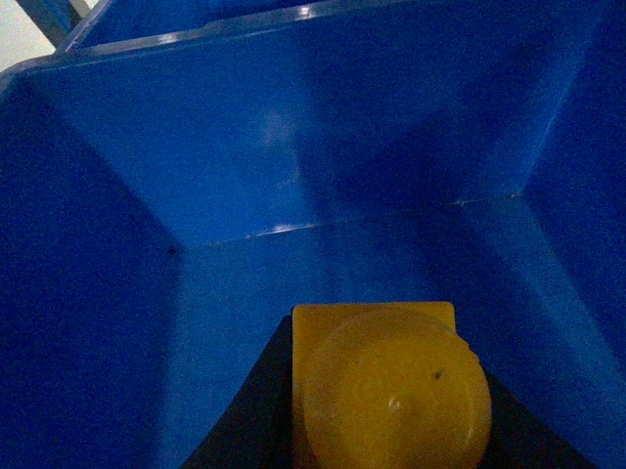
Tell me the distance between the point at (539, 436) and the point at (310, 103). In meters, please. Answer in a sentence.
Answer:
The point at (539, 436) and the point at (310, 103) sit about 0.227 meters from each other.
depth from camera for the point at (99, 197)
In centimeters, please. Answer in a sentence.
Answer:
The distance between the lens and the point at (99, 197) is 26.4 centimeters.
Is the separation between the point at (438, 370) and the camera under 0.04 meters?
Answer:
No.
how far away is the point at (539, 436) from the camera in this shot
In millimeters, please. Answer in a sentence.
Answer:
From where the picture was taken, the point at (539, 436) is about 60 millimeters away.
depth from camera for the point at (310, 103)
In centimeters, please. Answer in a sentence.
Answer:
The point at (310, 103) has a depth from the camera of 25.0 centimeters.
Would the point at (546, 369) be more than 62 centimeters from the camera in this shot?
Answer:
No.
